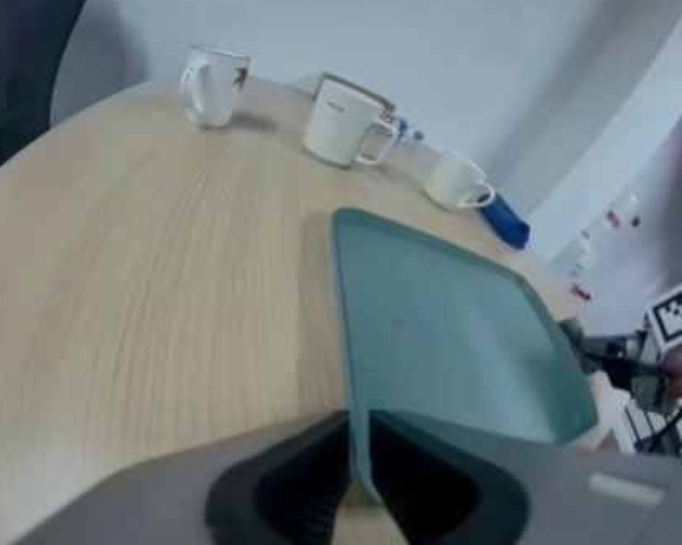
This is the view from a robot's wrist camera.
Estimate the distance from the camera to the surface at (x=131, y=423). (in centimetres) A rough figure will do. Say it as you would aloud. -> Eight centimetres.
For this image, determine the depth of the tray near (x=454, y=335). (in centimetres) A rough figure will do. Say it as you would aloud. -> Eighteen centimetres.
Distance from camera: which is greater, the surface at (x=308, y=169) or the surface at (x=252, y=413)? -> The surface at (x=308, y=169).
